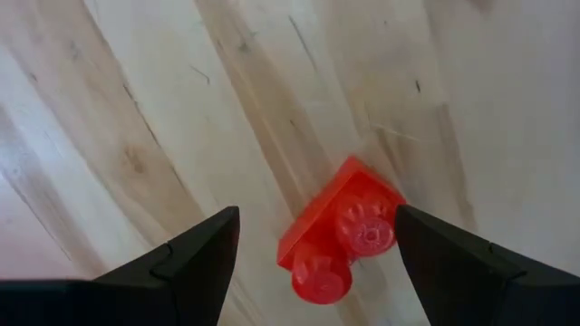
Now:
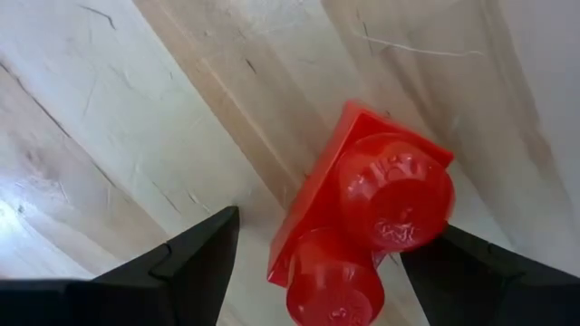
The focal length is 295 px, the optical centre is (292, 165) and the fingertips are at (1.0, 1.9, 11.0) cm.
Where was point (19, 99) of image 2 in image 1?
[133, 116]
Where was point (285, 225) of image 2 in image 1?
[293, 229]
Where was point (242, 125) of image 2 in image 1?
[277, 159]
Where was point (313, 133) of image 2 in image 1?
[322, 172]
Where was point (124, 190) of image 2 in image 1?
[185, 186]
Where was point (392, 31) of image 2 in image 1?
[385, 119]
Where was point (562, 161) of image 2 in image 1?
[478, 217]
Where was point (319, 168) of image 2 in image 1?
[323, 197]
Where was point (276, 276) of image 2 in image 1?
[284, 262]
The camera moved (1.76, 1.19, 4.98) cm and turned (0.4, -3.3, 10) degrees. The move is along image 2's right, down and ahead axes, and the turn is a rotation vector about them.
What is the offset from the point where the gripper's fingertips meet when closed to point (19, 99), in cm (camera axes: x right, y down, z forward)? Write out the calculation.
Same point in image 1: (133, 116)
Lens distortion: small
Without the rotation = (133, 116) rotated by (-0.4, 3.3, -10) degrees = (149, 146)
Shift in x = 149 - 19 = 130 px
Pixels from centre = 149 - 292 = -143 px
Depth = (focal length × move right - pixels from centre × move ahead) / shift = (295 × 1.76 - (-143) × 4.98) / 130 = (519.2 - (-712.14)) / 130 = 1231.34 / 130 = 9.5 cm
Right of the camera ≈ -8.9 cm
Down from the camera ≈ -2.2 cm
From the fingertips = (right, down, depth) - fingertips = (-8.9, -2.2, 9.5) - (1.0, 1.9, 11.0) = (-9.9, -4.1, -1.5) cm
Would closing now pinch that exact spot? no
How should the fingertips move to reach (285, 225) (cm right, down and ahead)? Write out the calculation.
Same point in image 1: (293, 229)
Lens distortion: small
Without the rotation = (293, 229) rotated by (-0.4, 3.3, -10) degrees = (321, 229)
Shift in x = 321 - 285 = 36 px
Pixels from centre = 321 - 292 = 29 px
Depth = (focal length × move right - pixels from centre × move ahead) / shift = (295 × 1.76 - 29 × 4.98) / 36 = (519.2 - 144.42) / 36 = 374.78 / 36 = 10.4 cm
Right of the camera = (x - centre x) × depth / focal length = (285 - 292) × 10.4 / 295 = -0.2 cm
Down from the camera = (y - centre y) × depth / focal length = (225 - 165) × 10.4 / 295 = 2.1 cm
From the fingertips = (right, down, depth) - fingertips = (-0.2, 2.1, 10.4) - (1.0, 1.9, 11.0) = (-1.2, 0.2, -0.6) cm
Would closing now pinch that exact spot? yes
